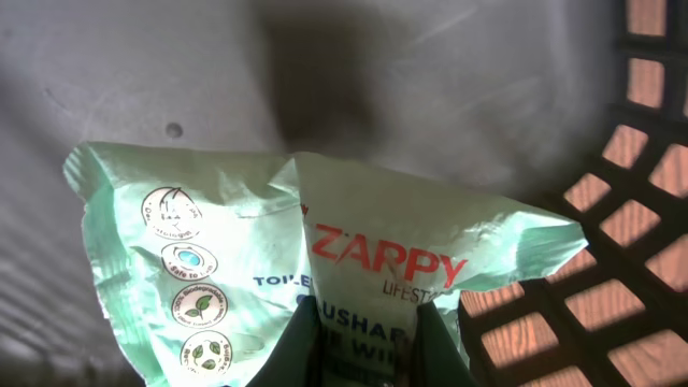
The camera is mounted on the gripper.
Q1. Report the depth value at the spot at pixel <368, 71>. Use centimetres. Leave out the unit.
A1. 14.5

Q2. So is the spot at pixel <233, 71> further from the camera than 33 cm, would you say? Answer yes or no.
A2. no

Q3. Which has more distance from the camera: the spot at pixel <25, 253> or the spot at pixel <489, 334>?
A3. spot at pixel <25, 253>

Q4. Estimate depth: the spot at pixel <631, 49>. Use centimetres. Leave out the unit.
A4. 13.2

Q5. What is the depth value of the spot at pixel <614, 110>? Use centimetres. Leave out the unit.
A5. 15.0

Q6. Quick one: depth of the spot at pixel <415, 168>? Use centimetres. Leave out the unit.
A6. 16.9

